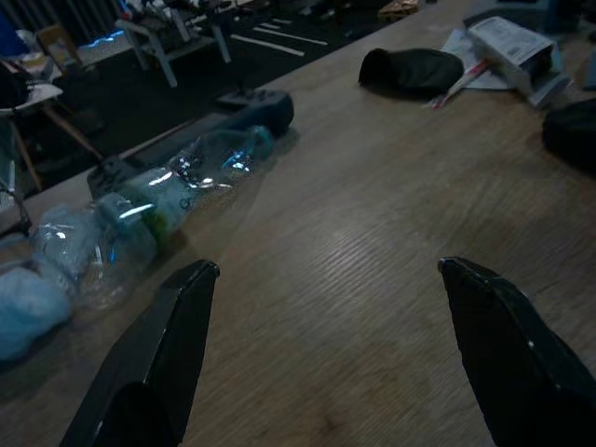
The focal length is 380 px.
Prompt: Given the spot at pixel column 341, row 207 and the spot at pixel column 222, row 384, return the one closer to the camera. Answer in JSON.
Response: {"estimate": "spot at pixel column 222, row 384"}

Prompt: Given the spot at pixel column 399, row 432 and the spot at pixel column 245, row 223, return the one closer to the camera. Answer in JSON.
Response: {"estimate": "spot at pixel column 399, row 432"}

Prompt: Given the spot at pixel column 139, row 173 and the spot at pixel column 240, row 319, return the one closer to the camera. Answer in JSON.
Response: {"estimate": "spot at pixel column 240, row 319"}

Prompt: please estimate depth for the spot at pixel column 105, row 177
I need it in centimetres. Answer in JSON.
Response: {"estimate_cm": 33.8}

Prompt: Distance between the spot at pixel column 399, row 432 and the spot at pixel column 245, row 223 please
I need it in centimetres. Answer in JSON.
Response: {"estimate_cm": 18.6}

